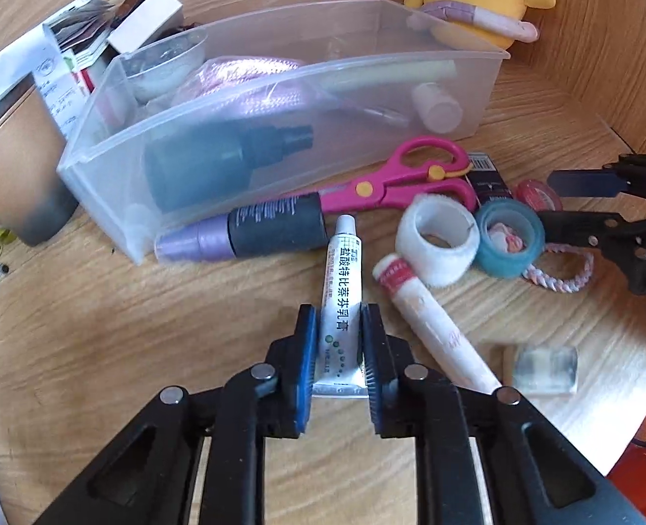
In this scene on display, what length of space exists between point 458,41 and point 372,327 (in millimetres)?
210

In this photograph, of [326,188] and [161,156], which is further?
[326,188]

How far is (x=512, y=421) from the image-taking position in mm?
54

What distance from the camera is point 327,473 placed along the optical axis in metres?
0.099

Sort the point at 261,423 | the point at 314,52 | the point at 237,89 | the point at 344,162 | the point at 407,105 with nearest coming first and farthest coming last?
the point at 261,423
the point at 237,89
the point at 407,105
the point at 344,162
the point at 314,52

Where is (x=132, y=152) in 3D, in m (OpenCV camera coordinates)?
(-0.081, -0.044, 0.102)

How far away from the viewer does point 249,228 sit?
0.445ft

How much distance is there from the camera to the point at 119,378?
119 mm

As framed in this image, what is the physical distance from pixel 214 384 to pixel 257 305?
0.043 meters

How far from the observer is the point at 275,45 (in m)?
0.220

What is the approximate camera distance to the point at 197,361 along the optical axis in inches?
4.93

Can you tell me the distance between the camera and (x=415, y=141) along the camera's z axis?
17.1cm

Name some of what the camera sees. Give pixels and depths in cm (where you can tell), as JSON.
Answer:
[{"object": "white stick", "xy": [434, 329], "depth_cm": 11.5}, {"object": "white tape roll", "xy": [438, 236], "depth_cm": 14.2}, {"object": "white ointment tube", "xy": [341, 265], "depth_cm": 13.0}, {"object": "brown cup", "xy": [11, 161]}, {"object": "purple-and-black bottle", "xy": [252, 236], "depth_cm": 13.7}]

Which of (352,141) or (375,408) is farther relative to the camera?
(352,141)

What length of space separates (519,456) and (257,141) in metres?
0.151

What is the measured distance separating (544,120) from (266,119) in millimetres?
271

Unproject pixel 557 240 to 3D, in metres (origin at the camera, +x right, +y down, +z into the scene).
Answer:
(0.124, -0.009, 0.125)

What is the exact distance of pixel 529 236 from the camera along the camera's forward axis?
129 millimetres
